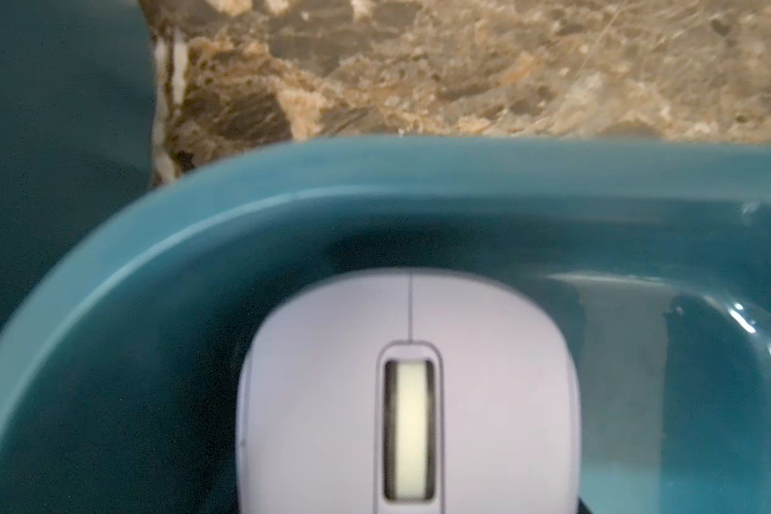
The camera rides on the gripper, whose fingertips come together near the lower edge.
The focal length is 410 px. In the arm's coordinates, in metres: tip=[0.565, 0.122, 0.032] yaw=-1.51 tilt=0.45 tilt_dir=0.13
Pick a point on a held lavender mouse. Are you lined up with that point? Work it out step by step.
Held lavender mouse: at (408, 433)
Spot straight below the gripper: (410, 493)
Gap right in the picture ≈ 0.001 m
Gap up in the picture ≈ 0.026 m
Picture right, in the arm's axes = (cos(yaw), sin(yaw)) = (cos(-1.51), sin(-1.51)) = (0.061, -0.998)
Picture up, in the arm's axes = (-sin(yaw), cos(yaw)) = (0.998, 0.061)
Move = gap right · picture right + gap up · picture up = 0.001 · (0.061, -0.998) + 0.026 · (0.998, 0.061) = (0.026, 0.001) m
Goal = tip + move = (0.565, 0.122) + (0.026, 0.001) = (0.591, 0.123) m
Length of the move = √(0.026² + 0.001²) = 0.026 m
Lined up (within 0.02 m)? 0.026 ≥ 0.02, so no
